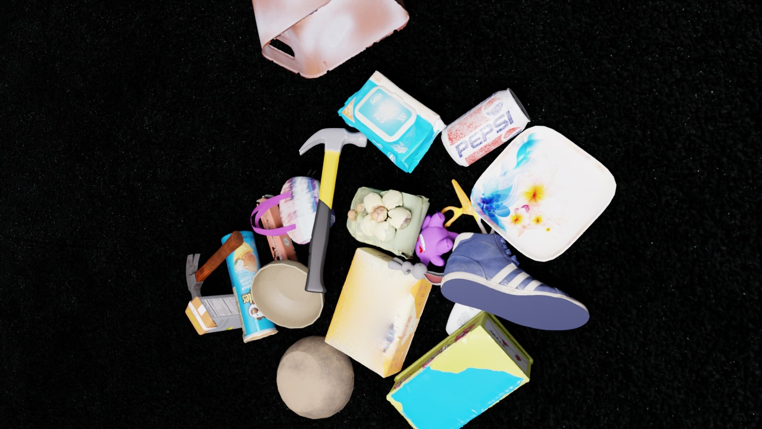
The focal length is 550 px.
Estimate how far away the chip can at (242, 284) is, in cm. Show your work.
Edge pixels: (239, 231), (265, 337)
Real span parallel to the image plane ≈ 23.3 cm
Apparent span = sqrt((265 - 239)^2 + (337 - 231)^2) = 109 px
Distance = focal length * real span / apparent span = 550 * 23.3 / 109 = 117.6 cm
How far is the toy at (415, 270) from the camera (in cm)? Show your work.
Edge pixels: (388, 261), (442, 279)
Real span parallel to the image plane ≈ 9.6 cm
Apparent span = sqrt((442 - 388)^2 + (279 - 261)^2) = 57 px
Distance = focal length * real span / apparent span = 550 * 9.6 / 57 = 92.6 cm
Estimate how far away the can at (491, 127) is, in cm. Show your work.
Edge pixels: (447, 152), (521, 103)
Real span parallel to the image plane ≈ 15.1 cm
Apparent span = sqrt((521 - 447)^2 + (152 - 103)^2) = 89 px
Distance = focal length * real span / apparent span = 550 * 15.1 / 89 = 93.3 cm
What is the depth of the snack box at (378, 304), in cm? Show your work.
Edge pixels: (391, 257), (354, 360)
Real span parallel to the image plane ≈ 20.1 cm
Apparent span = sqrt((391 - 354)^2 + (360 - 257)^2) = 109 px
Distance = focal length * real span / apparent span = 550 * 20.1 / 109 = 101.4 cm
